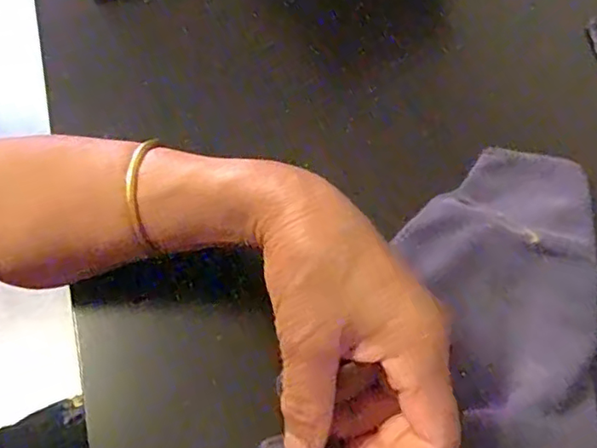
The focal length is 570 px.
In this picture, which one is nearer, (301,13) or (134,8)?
(134,8)

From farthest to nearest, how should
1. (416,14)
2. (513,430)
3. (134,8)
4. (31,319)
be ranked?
1. (31,319)
2. (416,14)
3. (134,8)
4. (513,430)

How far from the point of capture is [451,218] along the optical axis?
0.312 metres

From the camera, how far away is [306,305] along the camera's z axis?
0.766 ft

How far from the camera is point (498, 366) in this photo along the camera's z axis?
0.285 metres

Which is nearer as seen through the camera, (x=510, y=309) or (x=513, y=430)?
(x=513, y=430)

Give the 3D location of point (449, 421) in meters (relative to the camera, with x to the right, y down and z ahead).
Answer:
(0.058, 0.074, 0.230)

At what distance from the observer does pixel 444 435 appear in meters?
0.229

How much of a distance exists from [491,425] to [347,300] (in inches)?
3.73

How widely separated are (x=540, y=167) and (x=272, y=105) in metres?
0.375

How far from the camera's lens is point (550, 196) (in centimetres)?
34.0

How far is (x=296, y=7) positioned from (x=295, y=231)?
0.382m

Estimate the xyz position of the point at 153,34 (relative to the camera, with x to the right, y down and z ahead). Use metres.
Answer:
(-0.139, -0.181, 0.522)

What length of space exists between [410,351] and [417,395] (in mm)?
16

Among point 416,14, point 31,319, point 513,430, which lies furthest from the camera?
point 31,319

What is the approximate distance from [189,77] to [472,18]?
74.9 centimetres

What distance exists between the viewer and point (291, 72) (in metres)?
0.629

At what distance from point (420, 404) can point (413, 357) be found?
0.018 metres

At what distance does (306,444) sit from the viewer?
24.3 cm

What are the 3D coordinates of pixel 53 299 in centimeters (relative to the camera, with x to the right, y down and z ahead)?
(-48.1, 14.3, 113.5)

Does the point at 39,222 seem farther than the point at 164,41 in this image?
No

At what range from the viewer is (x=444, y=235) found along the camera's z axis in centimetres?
31.0

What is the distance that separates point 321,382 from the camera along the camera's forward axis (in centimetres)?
24.0
